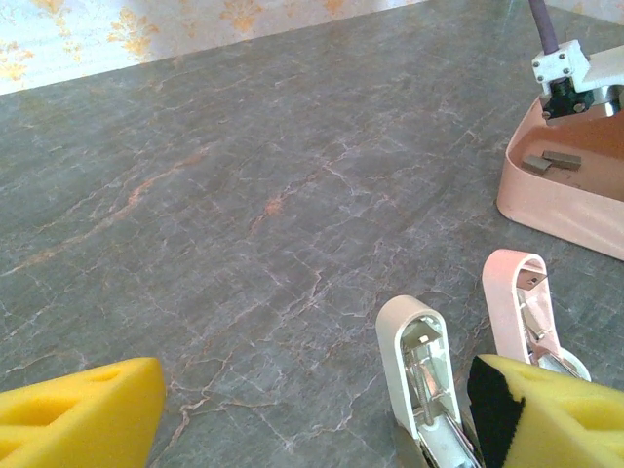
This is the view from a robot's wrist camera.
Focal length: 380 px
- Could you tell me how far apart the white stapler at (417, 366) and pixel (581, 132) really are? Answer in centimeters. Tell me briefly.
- The estimated distance from pixel (581, 132) to the white stapler at (417, 366) is 28.4 centimeters.
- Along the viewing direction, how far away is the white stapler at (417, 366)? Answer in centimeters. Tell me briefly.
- The white stapler at (417, 366) lies at roughly 14.2 centimeters from the camera.
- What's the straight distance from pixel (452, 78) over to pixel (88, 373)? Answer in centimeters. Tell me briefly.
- Straight-line distance, pixel (452, 78) to pixel (88, 373): 45.0 centimeters.
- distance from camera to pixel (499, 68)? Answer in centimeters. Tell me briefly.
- Pixel (499, 68) lies at roughly 43.7 centimeters from the camera.
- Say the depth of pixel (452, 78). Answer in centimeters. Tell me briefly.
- The distance from the camera to pixel (452, 78) is 42.4 centimeters.
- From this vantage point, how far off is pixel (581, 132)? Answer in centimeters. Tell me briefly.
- The z-distance from the camera to pixel (581, 132) is 31.2 centimeters.
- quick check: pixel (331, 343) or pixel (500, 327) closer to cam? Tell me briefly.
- Between pixel (331, 343) and pixel (500, 327), the one more in the foreground is pixel (500, 327).
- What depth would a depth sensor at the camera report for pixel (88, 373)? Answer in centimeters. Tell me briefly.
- Pixel (88, 373) has a depth from the camera of 8.2 centimeters.
